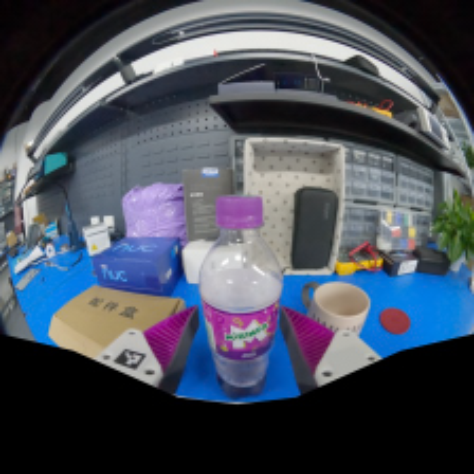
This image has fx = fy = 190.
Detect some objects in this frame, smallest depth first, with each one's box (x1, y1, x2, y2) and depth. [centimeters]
- beige mug: [303, 281, 370, 334]; 27.5 cm
- blue box: [91, 237, 182, 296]; 33.3 cm
- black case: [292, 188, 339, 269]; 41.3 cm
- clear plastic organizer box: [345, 144, 396, 203]; 44.4 cm
- gray box: [182, 167, 235, 241]; 46.3 cm
- white fabric storage basket: [243, 138, 345, 275]; 47.1 cm
- purple plastic bag: [123, 182, 186, 245]; 48.6 cm

